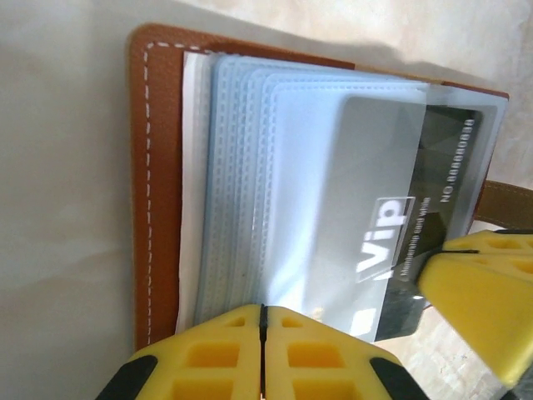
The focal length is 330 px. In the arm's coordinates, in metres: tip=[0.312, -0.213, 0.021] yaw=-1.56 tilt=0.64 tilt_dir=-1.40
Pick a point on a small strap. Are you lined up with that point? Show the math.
Small strap: at (505, 204)
Going straight down, the gripper lands at: (248, 308)
Offset right in the image ≈ 0.125 m
Offset up in the image ≈ 0.013 m
Image right, in the arm's axes = (cos(yaw), sin(yaw)) = (cos(-1.56), sin(-1.56)) = (0.011, -1.000)
Image up, in the arm's axes = (-sin(yaw), cos(yaw)) = (1.000, 0.011)
Move = offset right × image right + offset up × image up = 0.125 × (0.011, -1.000) + 0.013 × (1.000, 0.011) = (0.014, -0.125) m
New position = tip + move = (0.312, -0.213) + (0.014, -0.125) = (0.326, -0.338) m
Distance to move = √(0.014² + (-0.125)²) = 0.126 m
Lined up (within 0.02 m)? 0.126 ≥ 0.02, so no
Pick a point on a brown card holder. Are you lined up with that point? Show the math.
Brown card holder: at (158, 46)
Going straight down, the gripper lands at: (248, 308)
Offset right in the image ≈ -0.023 m
Offset up in the image ≈ 0.070 m
Image right, in the arm's axes = (cos(yaw), sin(yaw)) = (cos(-1.56), sin(-1.56)) = (0.011, -1.000)
Image up, in the arm's axes = (-sin(yaw), cos(yaw)) = (1.000, 0.011)
Move = offset right × image right + offset up × image up = -0.023 × (0.011, -1.000) + 0.070 × (1.000, 0.011) = (0.070, 0.024) m
New position = tip + move = (0.312, -0.213) + (0.070, 0.024) = (0.382, -0.189) m
Distance to move = √(0.070² + 0.024²) = 0.074 m
Lined up (within 0.02 m)? 0.074 ≥ 0.02, so no
